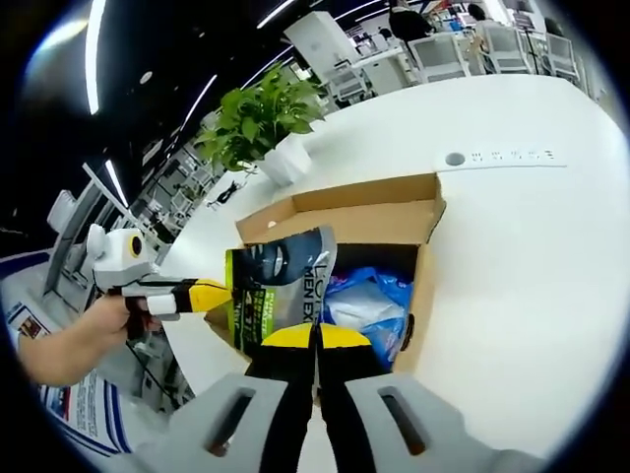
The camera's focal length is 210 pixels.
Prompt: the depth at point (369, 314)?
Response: Around 183 mm.

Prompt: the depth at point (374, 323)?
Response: Around 173 mm.

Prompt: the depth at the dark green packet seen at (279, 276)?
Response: Around 164 mm.

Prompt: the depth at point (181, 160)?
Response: Around 4992 mm.

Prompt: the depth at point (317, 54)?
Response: Around 3712 mm.

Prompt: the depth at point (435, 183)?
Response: Around 259 mm.

